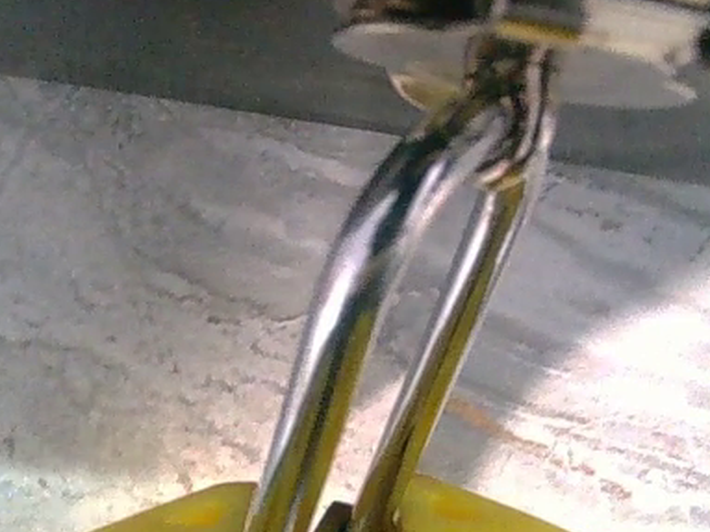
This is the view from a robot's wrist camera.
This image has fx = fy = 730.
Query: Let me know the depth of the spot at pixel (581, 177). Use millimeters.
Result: About 110mm.
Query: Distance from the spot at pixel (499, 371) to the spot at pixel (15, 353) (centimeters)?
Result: They're about 6.8cm apart.
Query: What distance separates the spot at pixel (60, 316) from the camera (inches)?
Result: About 3.8in.
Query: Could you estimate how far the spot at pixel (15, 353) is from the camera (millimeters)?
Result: About 94mm.
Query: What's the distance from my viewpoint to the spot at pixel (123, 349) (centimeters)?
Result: Roughly 9.7cm.
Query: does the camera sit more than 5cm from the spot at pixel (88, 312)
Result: yes
